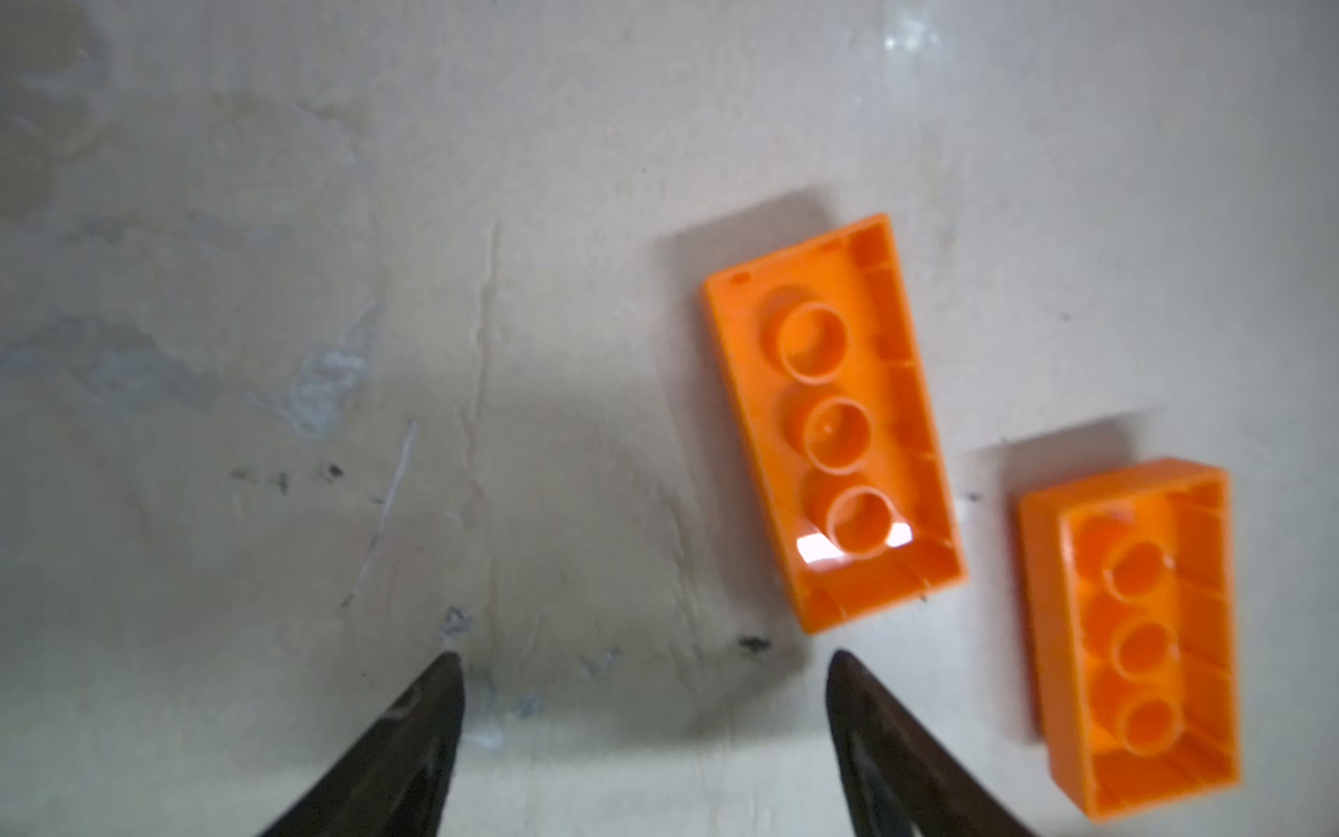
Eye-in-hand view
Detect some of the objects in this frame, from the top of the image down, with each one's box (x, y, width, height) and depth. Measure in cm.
- orange toy brick: [702, 216, 264, 417], 8.5 cm
- orange toy brick: [1020, 459, 221, 361], 9.3 cm

